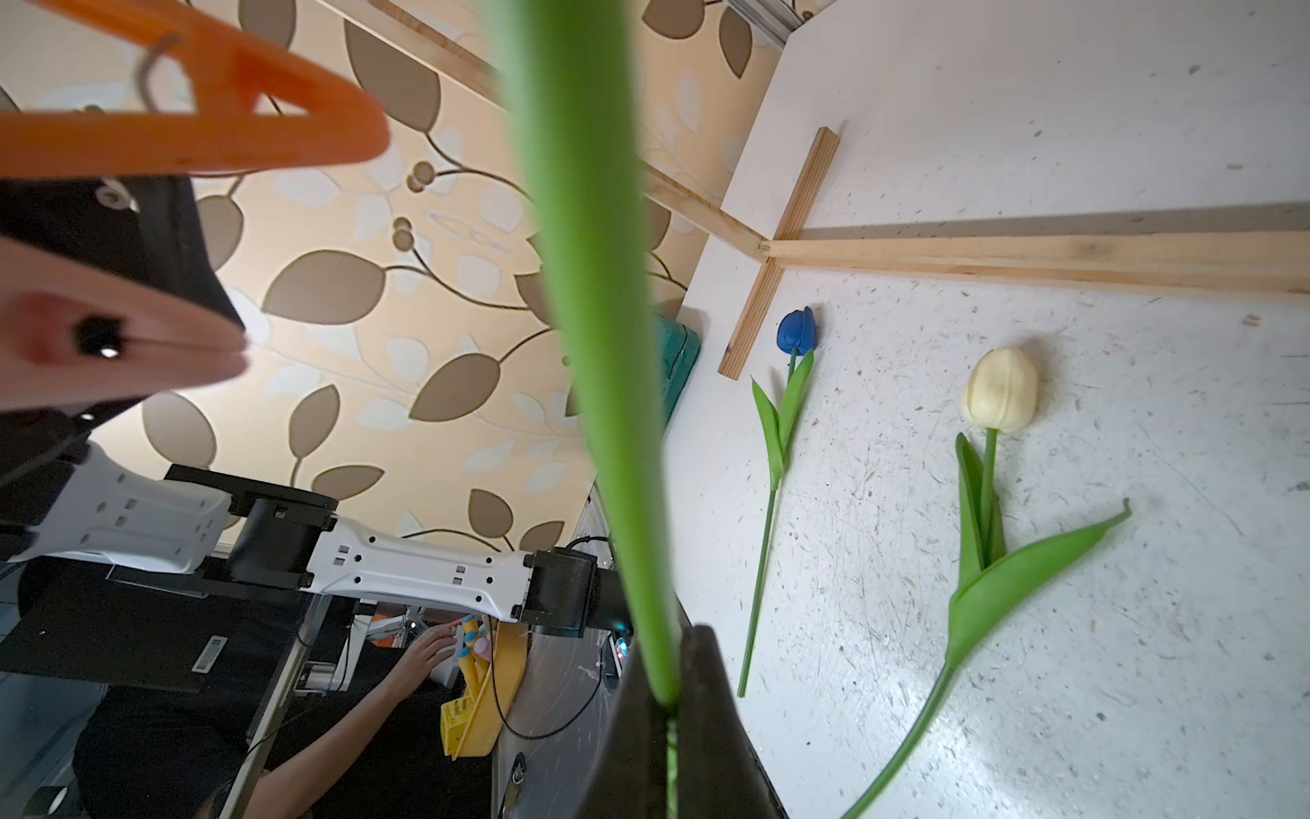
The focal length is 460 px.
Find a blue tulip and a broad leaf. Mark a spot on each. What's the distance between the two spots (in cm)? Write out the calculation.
Blue tulip: pixel (798, 334), depth ≈ 41.9 cm
Broad leaf: pixel (761, 399), depth ≈ 44.5 cm
Gap across the image ≈ 6.2 cm
Depth gap = 44.5 - 41.9 = 2.6 cm
Distance = √(gap across the image² + depth gap²) = √(6.2² + 2.6²) = 6.7 cm
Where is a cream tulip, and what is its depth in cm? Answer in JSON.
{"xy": [998, 402], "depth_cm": 24.4}
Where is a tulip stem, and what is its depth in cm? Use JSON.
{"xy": [939, 692], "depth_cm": 25.4}
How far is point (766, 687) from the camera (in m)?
0.365
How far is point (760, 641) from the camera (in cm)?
38.5
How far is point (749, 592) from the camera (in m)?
0.411
